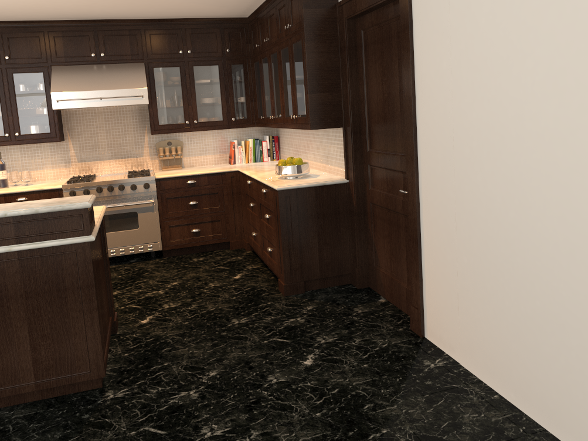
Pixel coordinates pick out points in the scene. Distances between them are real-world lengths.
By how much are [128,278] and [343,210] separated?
2.24 metres

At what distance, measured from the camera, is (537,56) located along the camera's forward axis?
212 cm

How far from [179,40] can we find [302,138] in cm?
178

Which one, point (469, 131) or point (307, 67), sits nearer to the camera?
point (469, 131)

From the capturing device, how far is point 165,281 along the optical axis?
491cm

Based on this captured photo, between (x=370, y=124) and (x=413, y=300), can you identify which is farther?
(x=370, y=124)

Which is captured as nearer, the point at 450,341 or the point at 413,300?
the point at 450,341

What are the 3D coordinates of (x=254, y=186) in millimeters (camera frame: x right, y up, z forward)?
(-383, 337, 5044)

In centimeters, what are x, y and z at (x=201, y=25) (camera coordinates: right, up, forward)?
(-104, 218, 561)

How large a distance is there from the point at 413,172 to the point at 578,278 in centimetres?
129

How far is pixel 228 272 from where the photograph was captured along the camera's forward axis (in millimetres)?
5058

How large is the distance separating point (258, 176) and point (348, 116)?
1.17 m

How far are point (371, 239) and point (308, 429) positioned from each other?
1935 mm

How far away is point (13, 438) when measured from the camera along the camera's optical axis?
8.73ft

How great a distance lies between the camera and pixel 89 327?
2925mm

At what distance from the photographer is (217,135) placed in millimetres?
6193

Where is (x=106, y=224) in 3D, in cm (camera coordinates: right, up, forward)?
(-196, -4, 544)

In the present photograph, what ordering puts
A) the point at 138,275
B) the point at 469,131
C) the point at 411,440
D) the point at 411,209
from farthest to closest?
the point at 138,275, the point at 411,209, the point at 469,131, the point at 411,440

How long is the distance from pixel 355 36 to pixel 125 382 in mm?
2919

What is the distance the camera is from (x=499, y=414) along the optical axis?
101 inches

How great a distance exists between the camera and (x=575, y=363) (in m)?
2.20

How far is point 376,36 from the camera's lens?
12.0 feet

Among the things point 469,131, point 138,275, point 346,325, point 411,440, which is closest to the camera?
point 411,440
